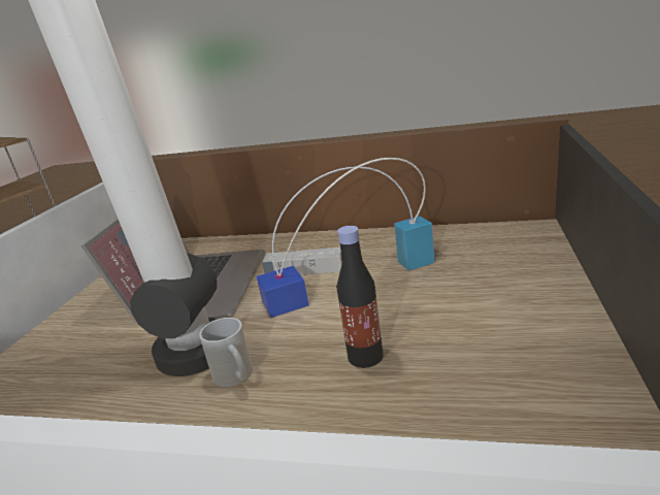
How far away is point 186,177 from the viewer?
1.371 metres

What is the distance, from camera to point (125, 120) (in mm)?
696

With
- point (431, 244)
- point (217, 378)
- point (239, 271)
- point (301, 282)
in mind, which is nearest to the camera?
point (217, 378)

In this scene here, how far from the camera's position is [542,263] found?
1000 millimetres

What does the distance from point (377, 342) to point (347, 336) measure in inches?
2.00

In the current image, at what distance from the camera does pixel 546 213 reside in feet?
3.962

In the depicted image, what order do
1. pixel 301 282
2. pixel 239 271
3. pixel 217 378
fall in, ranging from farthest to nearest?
pixel 239 271
pixel 301 282
pixel 217 378

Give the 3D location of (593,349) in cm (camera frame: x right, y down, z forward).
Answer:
(40.5, 15.6, 74.4)

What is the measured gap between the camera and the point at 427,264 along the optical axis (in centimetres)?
106.3

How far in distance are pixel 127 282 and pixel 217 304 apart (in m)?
0.194

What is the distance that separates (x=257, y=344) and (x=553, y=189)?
804 mm

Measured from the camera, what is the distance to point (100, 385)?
2.760 feet

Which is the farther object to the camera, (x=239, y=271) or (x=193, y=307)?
(x=239, y=271)

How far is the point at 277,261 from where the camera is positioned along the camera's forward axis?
3.611 feet

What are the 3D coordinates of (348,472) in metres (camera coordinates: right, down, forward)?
(0.009, 0.113, 0.242)

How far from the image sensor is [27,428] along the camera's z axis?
0.983ft

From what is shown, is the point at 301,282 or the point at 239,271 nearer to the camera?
the point at 301,282

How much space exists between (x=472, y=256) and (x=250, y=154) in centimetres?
63.8

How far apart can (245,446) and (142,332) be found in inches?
31.32

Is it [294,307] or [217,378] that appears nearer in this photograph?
[217,378]

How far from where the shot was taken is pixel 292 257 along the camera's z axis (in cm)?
110.7

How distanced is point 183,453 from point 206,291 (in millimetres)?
591

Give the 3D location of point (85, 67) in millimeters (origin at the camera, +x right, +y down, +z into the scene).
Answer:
(-330, -243, 652)
